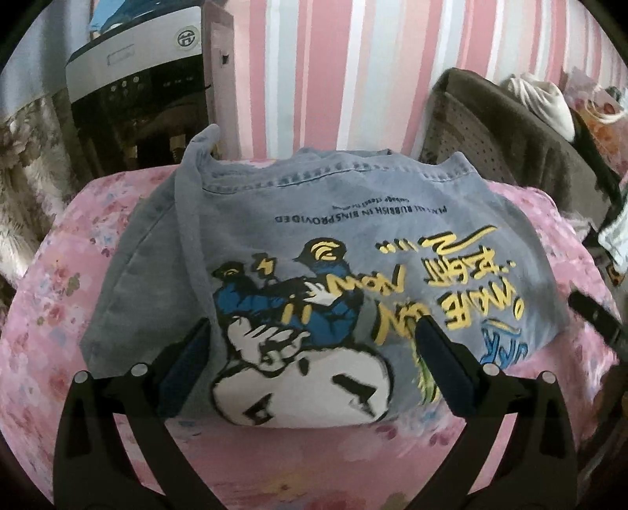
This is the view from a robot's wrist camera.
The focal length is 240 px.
[INFO] depth reading for point (356,436): 116 millimeters
[INFO] grey-blue shirt position in the image: (243,220)
[INFO] pixel of the striped wall: (334,71)
[INFO] folded grey shirt (x, y): (314,251)
